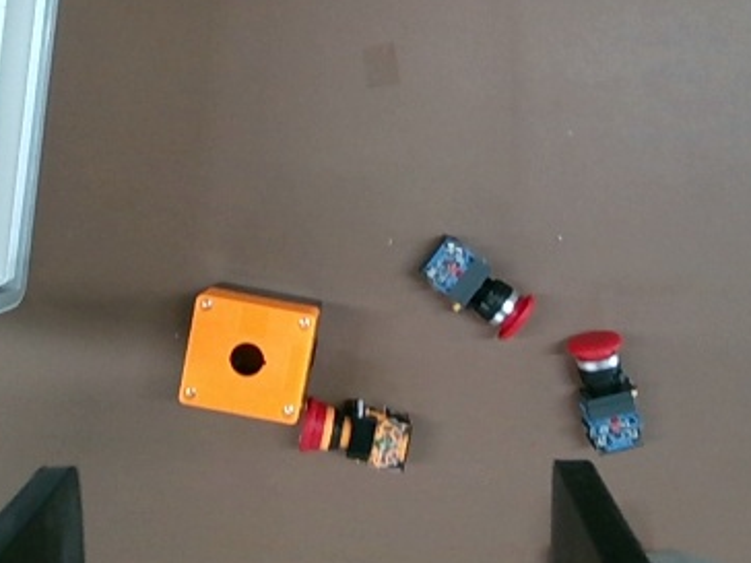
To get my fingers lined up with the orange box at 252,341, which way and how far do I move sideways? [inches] 2.6 inches left
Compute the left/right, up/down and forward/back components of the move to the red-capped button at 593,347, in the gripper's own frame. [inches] 6.3 inches right, 3.4 inches down, 14.8 inches forward
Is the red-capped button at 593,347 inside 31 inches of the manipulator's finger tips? yes
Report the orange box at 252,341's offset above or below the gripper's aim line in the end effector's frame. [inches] 2.8 inches down
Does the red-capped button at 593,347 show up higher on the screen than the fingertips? yes
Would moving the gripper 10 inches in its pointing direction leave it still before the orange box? yes
